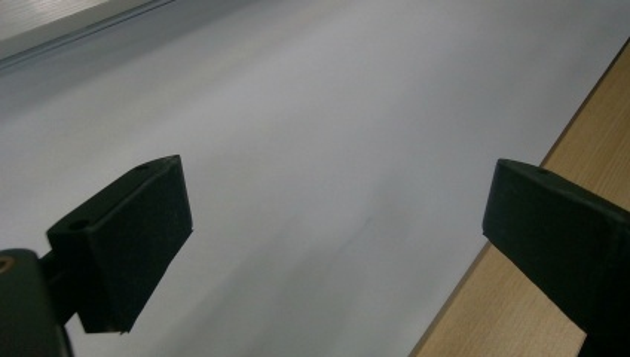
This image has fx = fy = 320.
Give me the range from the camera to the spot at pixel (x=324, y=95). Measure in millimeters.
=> 189 millimeters
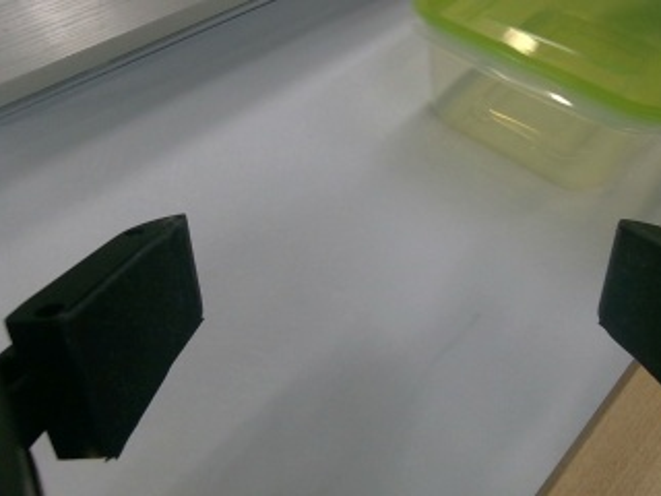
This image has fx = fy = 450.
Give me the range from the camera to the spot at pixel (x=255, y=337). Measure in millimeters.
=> 149 millimeters
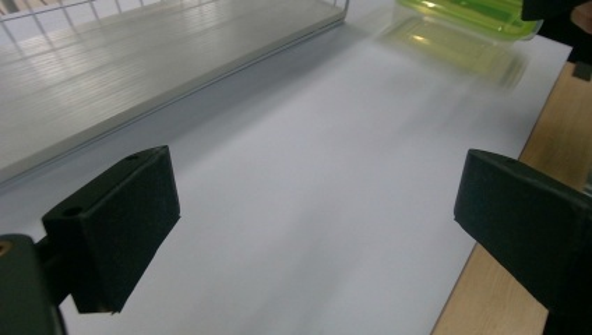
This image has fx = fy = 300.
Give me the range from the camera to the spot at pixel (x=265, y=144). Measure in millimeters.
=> 242 millimeters
